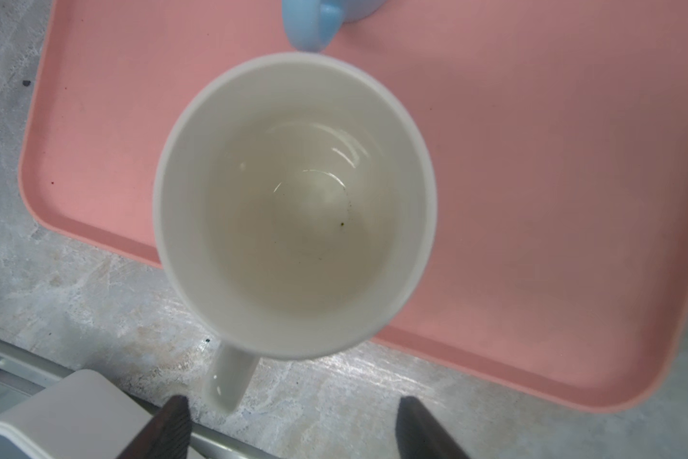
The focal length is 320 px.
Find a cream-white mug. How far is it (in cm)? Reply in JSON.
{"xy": [295, 206], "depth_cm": 19.3}
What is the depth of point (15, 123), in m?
0.223
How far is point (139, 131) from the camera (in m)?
0.210
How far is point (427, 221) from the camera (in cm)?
8.8
